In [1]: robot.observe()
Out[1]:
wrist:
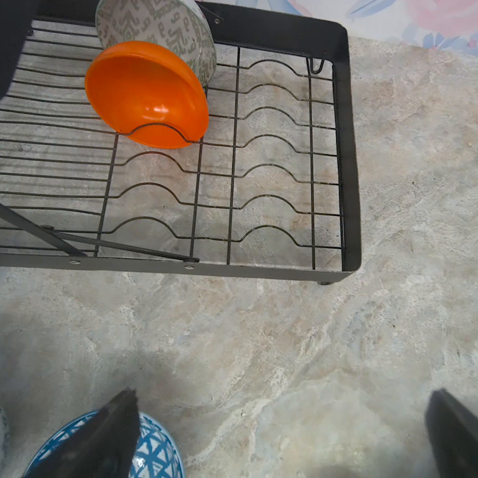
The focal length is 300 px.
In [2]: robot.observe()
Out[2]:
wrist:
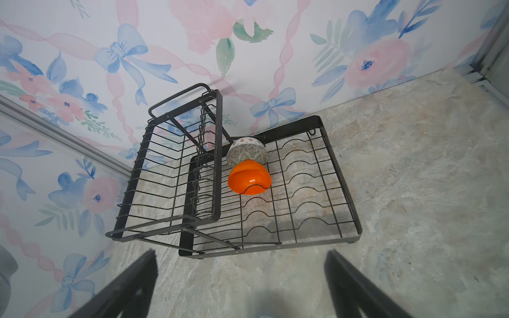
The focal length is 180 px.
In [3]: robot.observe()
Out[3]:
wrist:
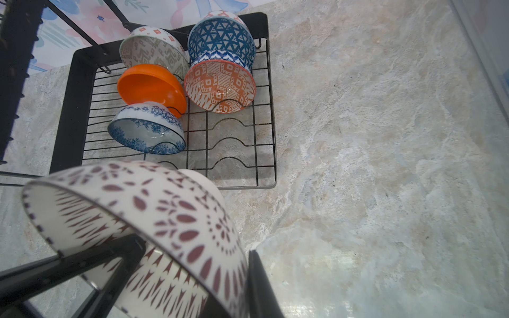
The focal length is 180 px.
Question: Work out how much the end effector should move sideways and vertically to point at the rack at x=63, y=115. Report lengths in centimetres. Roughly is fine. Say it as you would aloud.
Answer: Left by thirty-four centimetres, up by zero centimetres

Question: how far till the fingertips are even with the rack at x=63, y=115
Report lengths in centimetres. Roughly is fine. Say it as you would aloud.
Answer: Twenty-eight centimetres

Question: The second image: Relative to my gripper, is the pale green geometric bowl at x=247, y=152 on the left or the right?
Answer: Right

